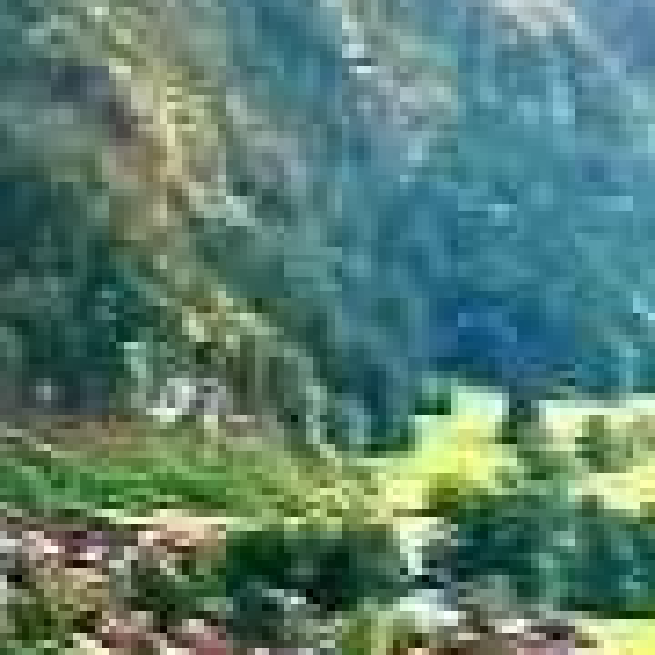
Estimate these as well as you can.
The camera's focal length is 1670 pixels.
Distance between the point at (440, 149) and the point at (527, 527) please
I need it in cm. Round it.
10 centimeters.
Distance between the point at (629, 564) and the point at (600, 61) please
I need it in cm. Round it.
13 centimeters.
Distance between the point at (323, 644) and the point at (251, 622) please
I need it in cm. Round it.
2 centimeters.
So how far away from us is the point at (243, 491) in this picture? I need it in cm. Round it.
45 centimeters.
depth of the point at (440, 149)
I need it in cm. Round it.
46 centimeters.
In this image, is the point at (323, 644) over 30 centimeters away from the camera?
Yes.
